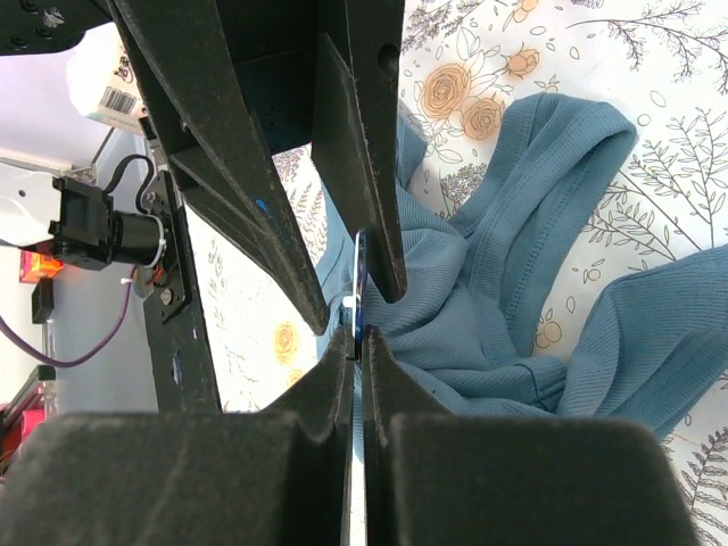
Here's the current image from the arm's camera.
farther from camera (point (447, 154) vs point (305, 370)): point (305, 370)
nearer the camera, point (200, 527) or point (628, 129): point (200, 527)
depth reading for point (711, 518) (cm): 19.2
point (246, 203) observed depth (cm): 13.0
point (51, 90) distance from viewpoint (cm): 65.9
